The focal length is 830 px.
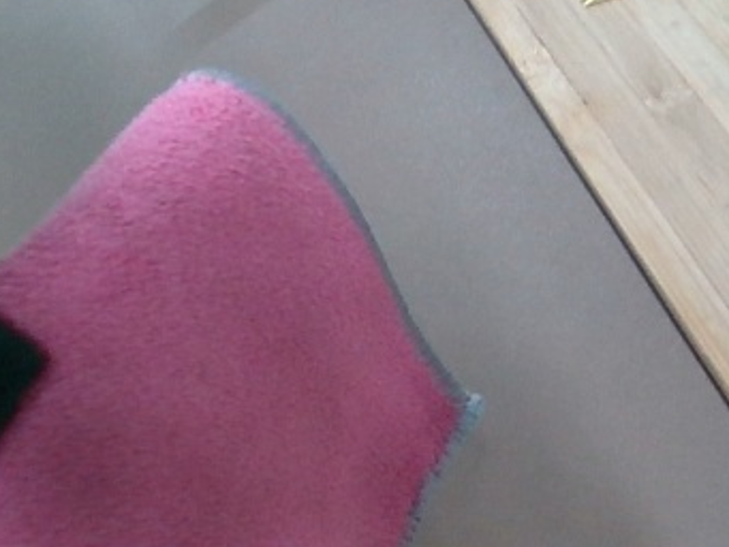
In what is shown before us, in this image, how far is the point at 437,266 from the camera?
16.50 inches

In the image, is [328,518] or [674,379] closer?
[328,518]

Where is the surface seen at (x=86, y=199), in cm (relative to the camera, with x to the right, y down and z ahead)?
(-6.0, -1.6, 18.4)

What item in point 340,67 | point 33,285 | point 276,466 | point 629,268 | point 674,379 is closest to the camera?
point 33,285

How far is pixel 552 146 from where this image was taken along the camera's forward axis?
0.42 meters

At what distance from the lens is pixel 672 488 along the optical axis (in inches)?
13.13

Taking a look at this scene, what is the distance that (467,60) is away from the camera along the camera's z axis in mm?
464

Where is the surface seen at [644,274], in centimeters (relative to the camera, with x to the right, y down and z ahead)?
(12.9, 0.0, 37.6)

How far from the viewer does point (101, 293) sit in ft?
0.58

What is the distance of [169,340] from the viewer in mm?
187

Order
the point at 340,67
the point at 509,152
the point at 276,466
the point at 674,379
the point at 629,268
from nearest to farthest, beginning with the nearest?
1. the point at 276,466
2. the point at 674,379
3. the point at 629,268
4. the point at 509,152
5. the point at 340,67

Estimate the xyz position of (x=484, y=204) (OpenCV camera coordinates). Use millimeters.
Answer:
(61, -35, 423)

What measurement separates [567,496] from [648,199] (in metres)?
0.14

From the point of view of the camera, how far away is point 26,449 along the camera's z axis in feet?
0.54

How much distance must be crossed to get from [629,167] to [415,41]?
6.26 inches

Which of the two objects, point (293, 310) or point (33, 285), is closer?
point (33, 285)

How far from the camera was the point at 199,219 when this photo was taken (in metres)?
0.19

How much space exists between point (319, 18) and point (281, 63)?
0.04 meters

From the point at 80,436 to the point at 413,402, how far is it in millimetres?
132

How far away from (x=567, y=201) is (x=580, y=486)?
0.14 metres

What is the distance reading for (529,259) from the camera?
401mm

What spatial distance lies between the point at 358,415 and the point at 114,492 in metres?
0.09

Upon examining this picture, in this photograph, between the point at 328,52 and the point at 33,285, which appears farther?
the point at 328,52
